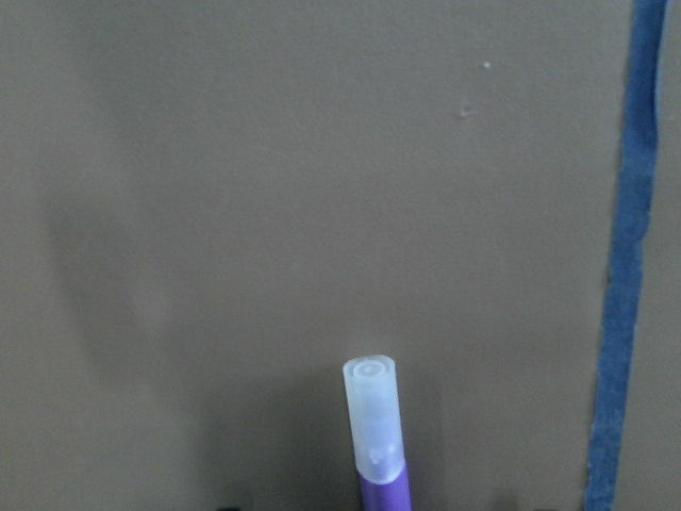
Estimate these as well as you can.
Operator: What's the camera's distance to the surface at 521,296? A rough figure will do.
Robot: 144 millimetres
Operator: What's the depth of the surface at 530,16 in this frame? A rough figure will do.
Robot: 123 millimetres
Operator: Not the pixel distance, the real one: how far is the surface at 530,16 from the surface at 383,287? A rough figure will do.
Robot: 81 millimetres
